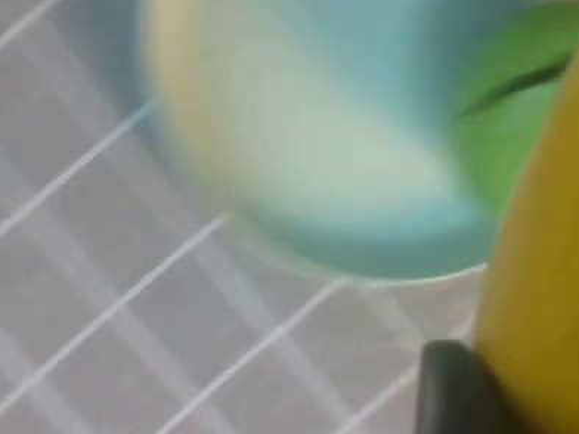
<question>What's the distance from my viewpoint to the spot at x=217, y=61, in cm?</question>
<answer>about 31.4 cm</answer>
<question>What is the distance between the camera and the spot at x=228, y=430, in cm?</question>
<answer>about 34.2 cm</answer>
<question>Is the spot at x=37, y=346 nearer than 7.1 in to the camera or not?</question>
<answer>no</answer>
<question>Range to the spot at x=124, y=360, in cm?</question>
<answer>about 33.3 cm</answer>
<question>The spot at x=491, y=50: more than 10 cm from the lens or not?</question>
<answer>yes</answer>
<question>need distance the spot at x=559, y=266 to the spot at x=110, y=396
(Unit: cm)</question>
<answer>about 27.4 cm</answer>
